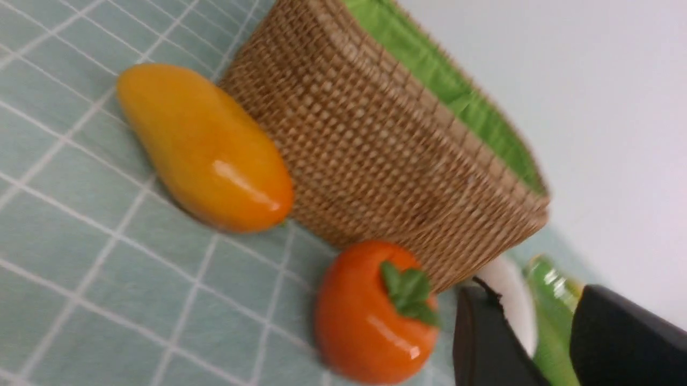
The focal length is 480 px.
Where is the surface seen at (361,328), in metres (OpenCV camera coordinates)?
(0.008, 0.074, 0.277)

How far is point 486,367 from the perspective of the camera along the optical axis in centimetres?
7.9

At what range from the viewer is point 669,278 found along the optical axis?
976 mm

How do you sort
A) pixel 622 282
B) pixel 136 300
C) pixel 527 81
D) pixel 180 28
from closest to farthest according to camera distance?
1. pixel 136 300
2. pixel 180 28
3. pixel 527 81
4. pixel 622 282

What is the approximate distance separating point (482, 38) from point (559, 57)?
0.401ft

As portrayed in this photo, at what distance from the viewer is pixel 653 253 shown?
0.94 m

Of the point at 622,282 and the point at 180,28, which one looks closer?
the point at 180,28

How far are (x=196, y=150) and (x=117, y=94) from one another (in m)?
0.08

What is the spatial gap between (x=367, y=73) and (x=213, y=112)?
9.8 centimetres

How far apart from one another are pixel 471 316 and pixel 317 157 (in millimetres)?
229

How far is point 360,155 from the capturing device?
0.31m

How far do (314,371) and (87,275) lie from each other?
0.507 ft

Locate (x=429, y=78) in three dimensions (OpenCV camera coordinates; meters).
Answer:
(0.085, -0.124, 0.500)

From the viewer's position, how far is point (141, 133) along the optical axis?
0.963 ft

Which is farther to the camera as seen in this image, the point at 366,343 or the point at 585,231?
the point at 585,231

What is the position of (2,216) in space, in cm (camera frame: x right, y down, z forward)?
(-15.5, 0.8, 21.8)

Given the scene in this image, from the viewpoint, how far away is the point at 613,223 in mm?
912

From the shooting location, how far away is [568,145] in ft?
2.71

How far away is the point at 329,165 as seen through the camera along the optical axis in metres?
0.32

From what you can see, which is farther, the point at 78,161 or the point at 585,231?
the point at 585,231

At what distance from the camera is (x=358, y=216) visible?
0.34 meters

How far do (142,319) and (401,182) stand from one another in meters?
0.17

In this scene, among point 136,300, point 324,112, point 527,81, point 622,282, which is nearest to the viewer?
point 136,300
